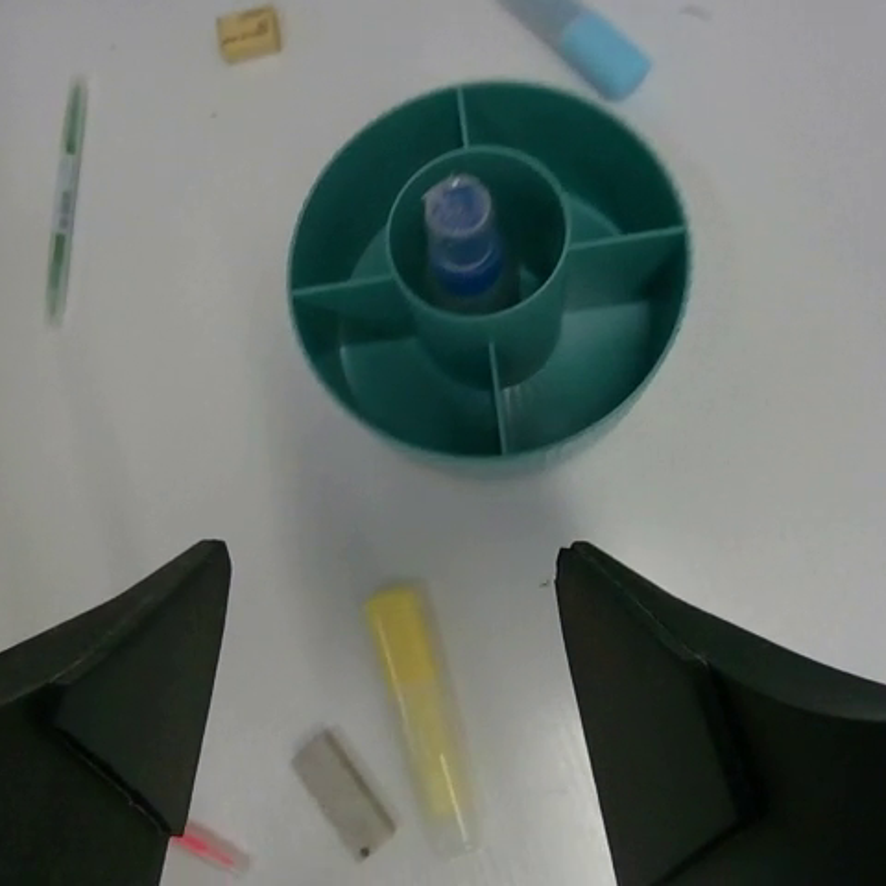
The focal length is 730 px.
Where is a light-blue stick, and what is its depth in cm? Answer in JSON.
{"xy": [586, 37], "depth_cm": 35.8}
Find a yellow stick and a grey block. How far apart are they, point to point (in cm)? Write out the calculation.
Yellow stick: at (419, 709), depth ≈ 32.6 cm
Grey block: at (342, 789), depth ≈ 32.8 cm
Gap across the image ≈ 5.1 cm
Depth gap = 32.8 − 32.6 = 0.2 cm
Total distance = √(gap across the image² + depth gap²) = √(5.1² + 0.2²) = 5.1 cm
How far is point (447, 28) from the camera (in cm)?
38.9
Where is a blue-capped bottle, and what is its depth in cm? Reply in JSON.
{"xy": [460, 240], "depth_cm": 20.7}
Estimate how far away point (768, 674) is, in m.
0.079
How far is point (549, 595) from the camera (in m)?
0.332
